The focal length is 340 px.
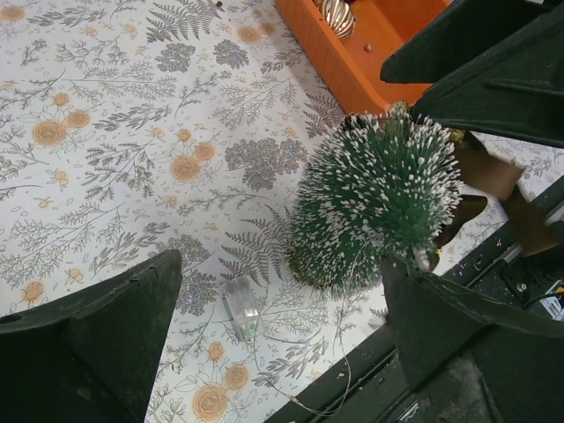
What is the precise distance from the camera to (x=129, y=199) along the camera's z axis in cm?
45.4

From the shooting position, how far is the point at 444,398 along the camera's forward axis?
91mm

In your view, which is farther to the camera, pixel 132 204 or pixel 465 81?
pixel 132 204

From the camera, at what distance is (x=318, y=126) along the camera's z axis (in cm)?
57.4

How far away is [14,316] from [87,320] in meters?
0.016

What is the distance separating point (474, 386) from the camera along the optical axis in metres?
0.076

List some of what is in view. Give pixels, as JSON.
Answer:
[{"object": "tree", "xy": [374, 198]}, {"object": "small clear battery box", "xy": [239, 308]}]

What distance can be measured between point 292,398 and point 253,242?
203 mm

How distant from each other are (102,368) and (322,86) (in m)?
0.595

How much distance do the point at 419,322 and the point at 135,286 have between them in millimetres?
88

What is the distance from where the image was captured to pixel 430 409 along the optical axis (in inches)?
3.90

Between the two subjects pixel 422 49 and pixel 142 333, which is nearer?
pixel 142 333

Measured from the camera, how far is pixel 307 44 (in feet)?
1.939

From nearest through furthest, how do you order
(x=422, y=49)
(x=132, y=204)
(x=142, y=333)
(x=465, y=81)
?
(x=142, y=333) < (x=465, y=81) < (x=422, y=49) < (x=132, y=204)

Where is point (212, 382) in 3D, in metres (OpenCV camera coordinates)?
(-0.084, 0.199, 0.406)

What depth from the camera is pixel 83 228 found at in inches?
16.83

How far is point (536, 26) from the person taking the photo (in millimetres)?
147

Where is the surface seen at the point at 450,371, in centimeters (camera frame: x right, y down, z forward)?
(4.3, 4.0, 8.7)
